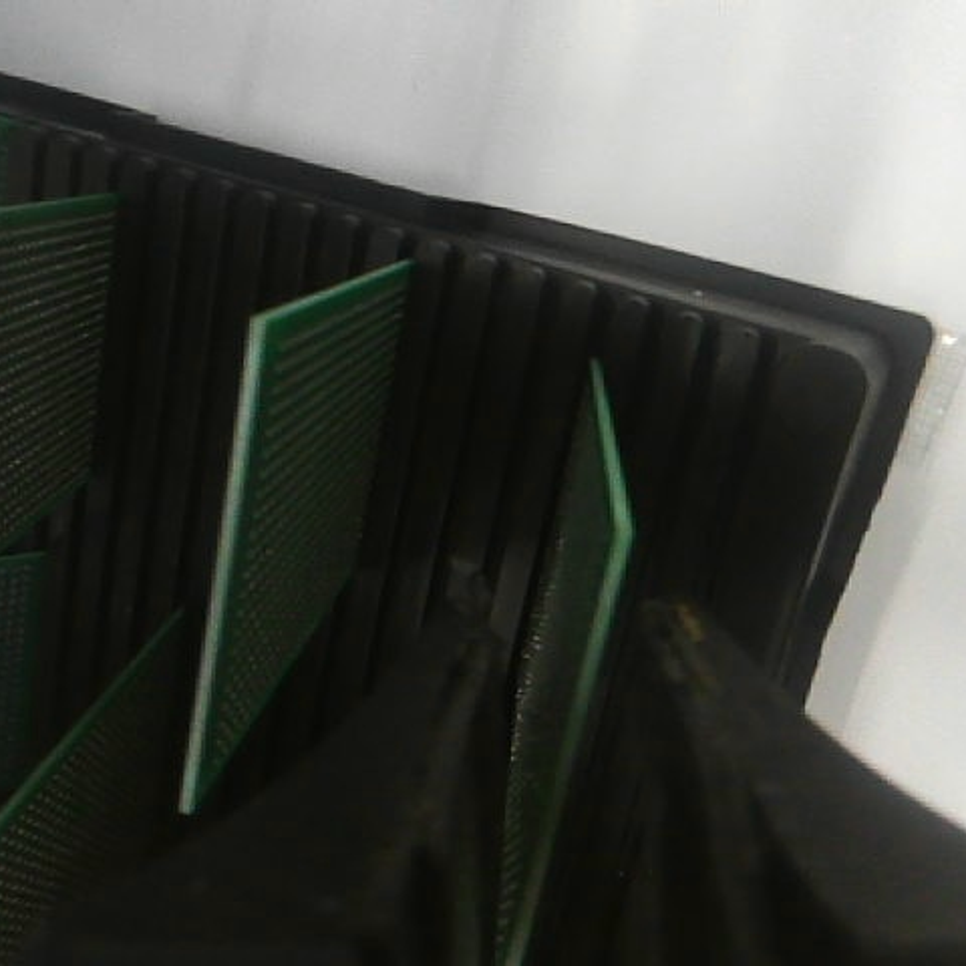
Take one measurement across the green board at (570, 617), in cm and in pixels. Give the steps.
True size ~ 5.6 cm
Edges: (499, 911), (615, 436)
Size in pixels = sqrt((615 - 499)**2 + (911 - 436)**2) = 489 px
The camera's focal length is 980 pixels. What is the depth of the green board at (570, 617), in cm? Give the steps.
Distance = focal length * true size / size in pixels = 980 * 5.6 / 489 = 11.2 cm
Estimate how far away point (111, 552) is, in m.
0.209
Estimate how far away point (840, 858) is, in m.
0.066
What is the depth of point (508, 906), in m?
0.117
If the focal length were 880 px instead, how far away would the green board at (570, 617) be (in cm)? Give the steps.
Distance = focal length * true size / size in pixels = 880 * 5.6 / 489 = 10.1 cm
